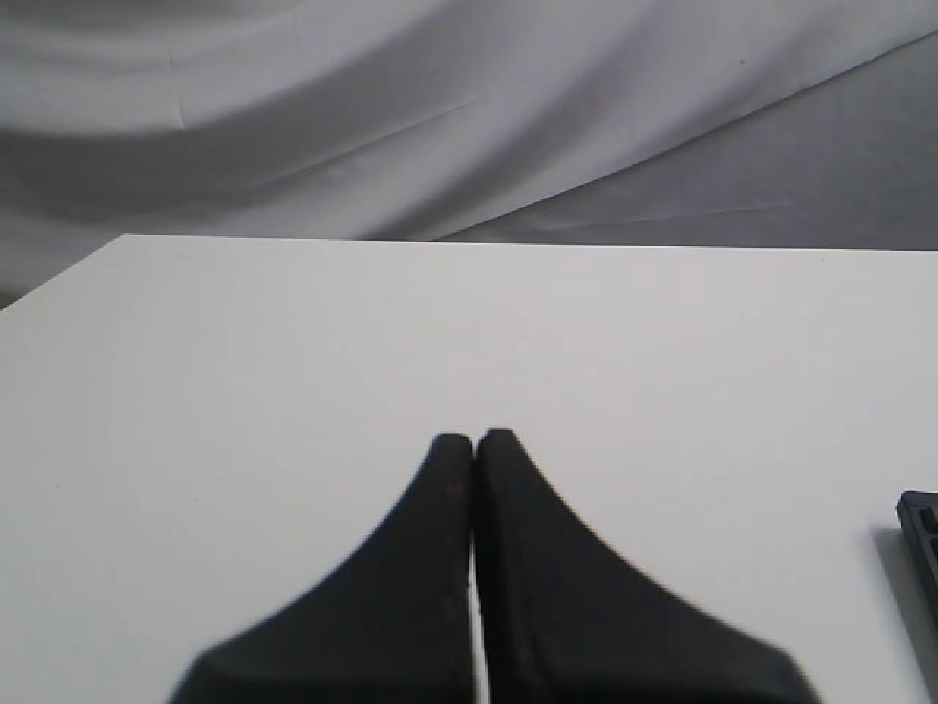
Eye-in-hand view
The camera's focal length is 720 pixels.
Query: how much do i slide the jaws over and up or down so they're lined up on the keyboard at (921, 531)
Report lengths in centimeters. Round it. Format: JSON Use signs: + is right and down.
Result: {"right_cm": 19, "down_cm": 12}
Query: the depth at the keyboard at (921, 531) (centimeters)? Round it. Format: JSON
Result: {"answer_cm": 31}
